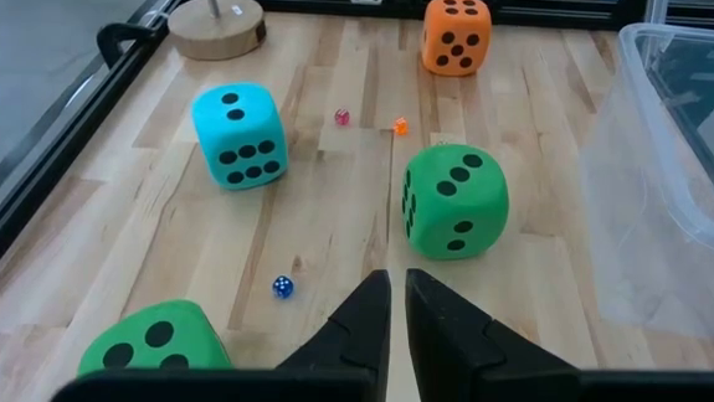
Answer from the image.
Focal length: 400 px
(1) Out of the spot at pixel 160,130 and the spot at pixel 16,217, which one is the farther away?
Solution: Looks like the spot at pixel 160,130.
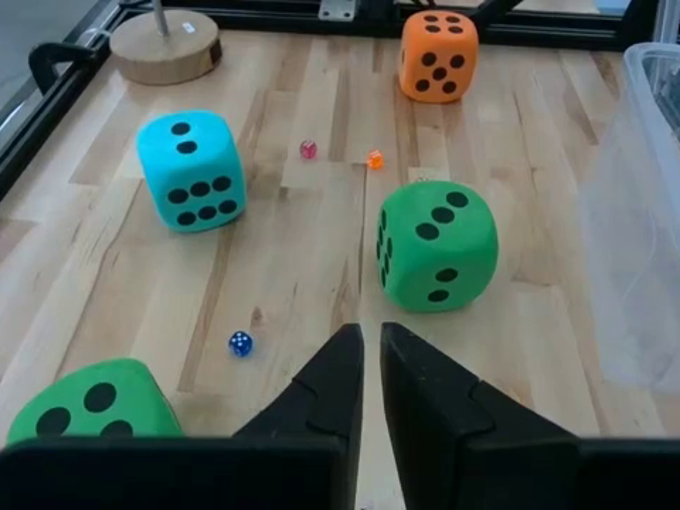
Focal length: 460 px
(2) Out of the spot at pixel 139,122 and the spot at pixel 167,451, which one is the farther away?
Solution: Looks like the spot at pixel 139,122.
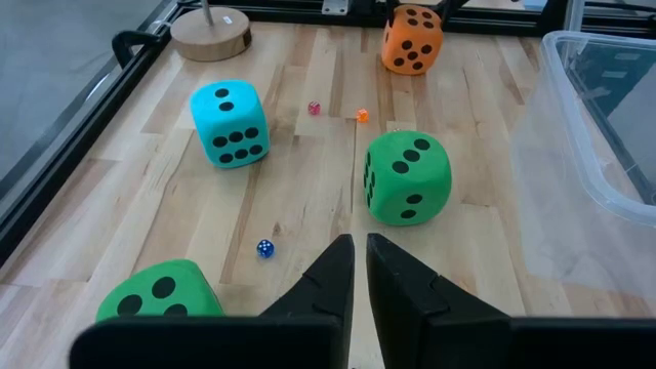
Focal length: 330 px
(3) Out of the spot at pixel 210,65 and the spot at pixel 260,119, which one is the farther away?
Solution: Looks like the spot at pixel 210,65.
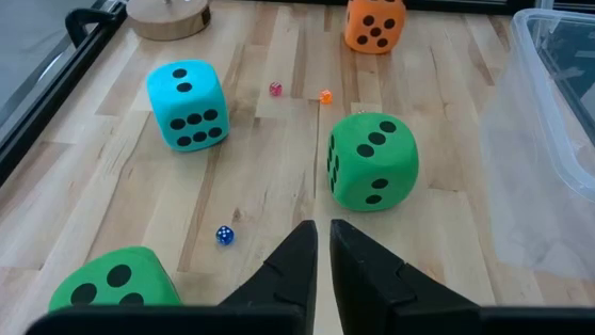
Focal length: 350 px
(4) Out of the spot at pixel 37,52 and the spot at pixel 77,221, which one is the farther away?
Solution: Looks like the spot at pixel 37,52.
